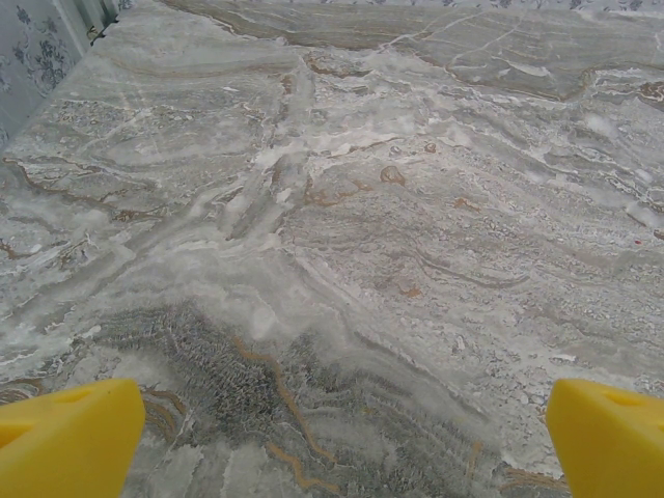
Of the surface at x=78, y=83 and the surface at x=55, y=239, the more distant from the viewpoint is the surface at x=78, y=83.
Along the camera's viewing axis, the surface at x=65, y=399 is 7.9 centimetres out.
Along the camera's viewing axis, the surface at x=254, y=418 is 15.1 centimetres out.
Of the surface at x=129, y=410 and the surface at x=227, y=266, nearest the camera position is the surface at x=129, y=410.
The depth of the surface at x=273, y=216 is 21.1 centimetres.
